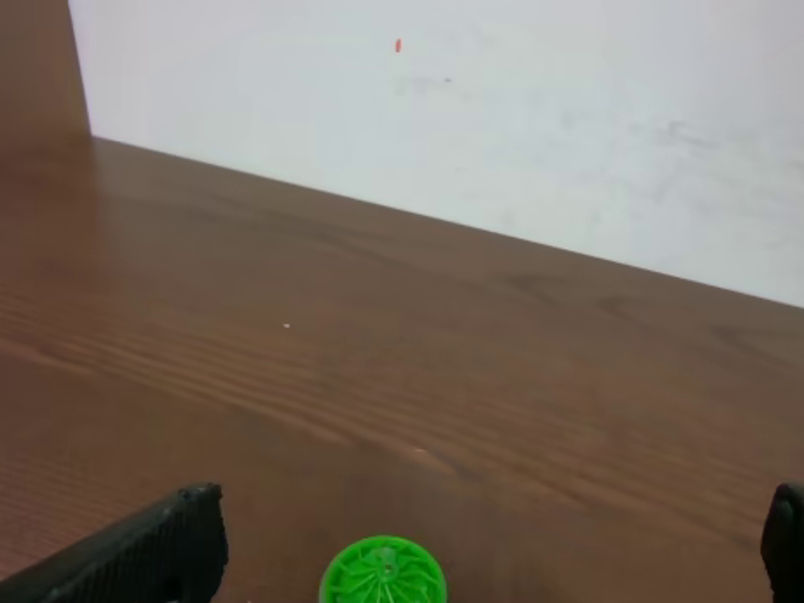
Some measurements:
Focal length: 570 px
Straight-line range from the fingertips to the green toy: 15.7 centimeters.
